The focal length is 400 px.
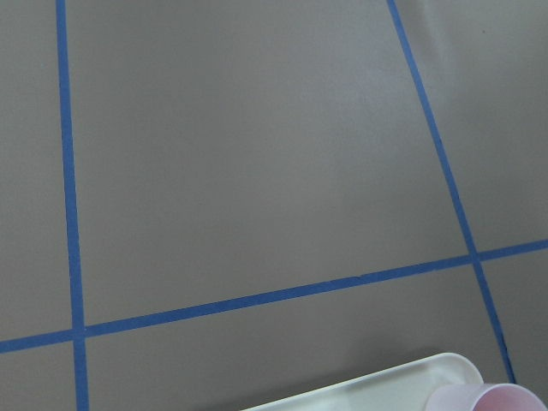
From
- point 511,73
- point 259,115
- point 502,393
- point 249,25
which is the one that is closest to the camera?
point 502,393

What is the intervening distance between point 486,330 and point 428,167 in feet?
0.60

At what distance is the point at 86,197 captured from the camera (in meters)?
0.39

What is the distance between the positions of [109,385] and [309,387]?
17.8 centimetres

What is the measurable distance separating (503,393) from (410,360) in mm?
83

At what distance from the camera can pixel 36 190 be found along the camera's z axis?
0.38 meters

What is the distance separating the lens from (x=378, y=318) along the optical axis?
0.40m

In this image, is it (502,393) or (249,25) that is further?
(249,25)

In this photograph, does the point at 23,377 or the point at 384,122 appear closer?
the point at 23,377

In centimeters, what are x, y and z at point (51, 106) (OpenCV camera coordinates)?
(-22.9, -10.4, 40.9)

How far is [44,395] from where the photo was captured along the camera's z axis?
0.34m

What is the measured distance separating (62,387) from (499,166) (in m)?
0.51

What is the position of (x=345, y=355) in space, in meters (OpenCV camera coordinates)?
(0.068, 0.141, 0.380)

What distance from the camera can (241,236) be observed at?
399 millimetres

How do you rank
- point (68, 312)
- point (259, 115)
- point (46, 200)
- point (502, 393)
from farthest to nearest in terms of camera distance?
1. point (259, 115)
2. point (46, 200)
3. point (68, 312)
4. point (502, 393)

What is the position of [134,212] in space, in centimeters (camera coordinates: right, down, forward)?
(-13.7, 0.5, 39.0)

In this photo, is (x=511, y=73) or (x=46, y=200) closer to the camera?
(x=46, y=200)

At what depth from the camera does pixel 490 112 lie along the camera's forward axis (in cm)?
48.7

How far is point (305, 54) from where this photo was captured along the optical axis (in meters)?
0.47

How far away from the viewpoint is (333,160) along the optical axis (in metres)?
0.44

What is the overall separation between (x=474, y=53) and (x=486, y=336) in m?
0.35

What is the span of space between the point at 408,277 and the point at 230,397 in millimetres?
210

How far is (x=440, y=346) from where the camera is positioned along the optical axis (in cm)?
39.5
